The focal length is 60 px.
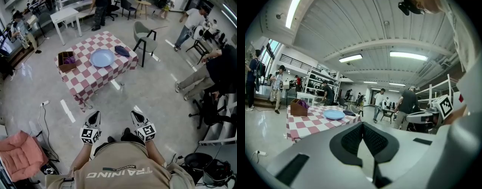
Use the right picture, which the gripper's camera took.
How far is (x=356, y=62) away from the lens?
9.592ft

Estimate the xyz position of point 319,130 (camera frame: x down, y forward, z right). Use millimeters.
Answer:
(244, 290, -294)

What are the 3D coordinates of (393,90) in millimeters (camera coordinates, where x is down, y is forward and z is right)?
(-451, 5805, 3320)

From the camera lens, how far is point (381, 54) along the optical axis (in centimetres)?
204.5

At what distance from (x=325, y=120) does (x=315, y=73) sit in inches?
135.19

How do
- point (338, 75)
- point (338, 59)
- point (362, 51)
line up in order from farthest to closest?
point (338, 75) > point (338, 59) > point (362, 51)

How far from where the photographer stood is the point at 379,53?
2.003 metres

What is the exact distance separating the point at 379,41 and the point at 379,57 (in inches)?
36.98

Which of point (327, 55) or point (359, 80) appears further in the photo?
point (359, 80)

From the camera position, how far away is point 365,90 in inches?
211.05

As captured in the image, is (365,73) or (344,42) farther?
(365,73)

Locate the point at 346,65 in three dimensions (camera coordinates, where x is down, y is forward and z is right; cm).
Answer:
(-189.4, 342.5, -112.5)

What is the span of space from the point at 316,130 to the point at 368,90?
18.132 feet

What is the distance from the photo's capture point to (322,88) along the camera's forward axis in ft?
9.035

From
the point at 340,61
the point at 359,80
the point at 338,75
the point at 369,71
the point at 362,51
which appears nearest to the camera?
the point at 362,51

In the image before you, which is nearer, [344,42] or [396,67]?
[344,42]

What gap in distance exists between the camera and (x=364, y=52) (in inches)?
82.77

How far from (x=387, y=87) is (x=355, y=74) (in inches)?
142.28

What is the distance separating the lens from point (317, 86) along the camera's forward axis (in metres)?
2.480

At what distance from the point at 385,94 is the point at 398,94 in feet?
5.007

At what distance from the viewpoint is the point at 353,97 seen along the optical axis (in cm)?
564.1

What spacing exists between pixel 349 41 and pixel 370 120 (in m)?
3.661

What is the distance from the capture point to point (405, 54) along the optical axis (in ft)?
4.092
